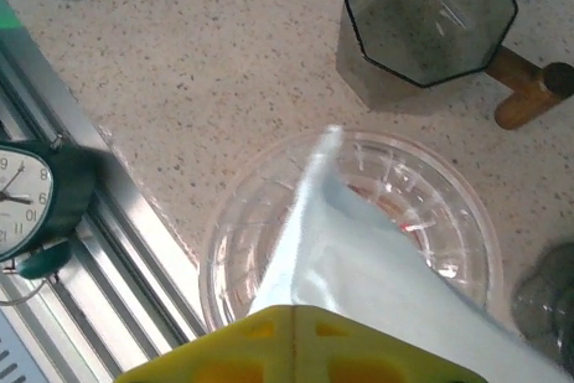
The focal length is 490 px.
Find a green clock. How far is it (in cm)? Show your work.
Location: (4, 200)
Edge pixels: (11, 143), (11, 258)
Span in pixels = 258 - 143 = 115 px
Actual span ≈ 7.2 cm
Depth = focal length × actual span / span in pixels = 490 × 7.2 / 115 = 30.7 cm
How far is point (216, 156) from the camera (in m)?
0.342
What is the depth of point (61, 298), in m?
0.346
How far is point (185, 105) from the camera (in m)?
0.345
